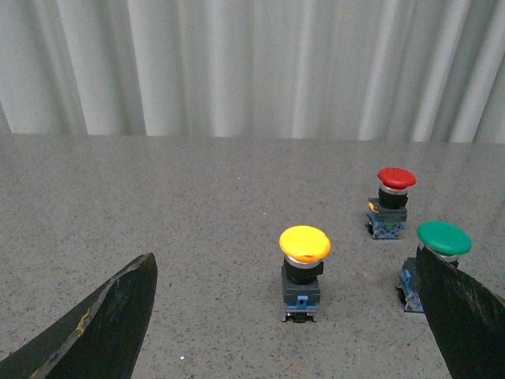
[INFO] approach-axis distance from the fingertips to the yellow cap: 4 in.
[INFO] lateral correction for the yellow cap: Right.
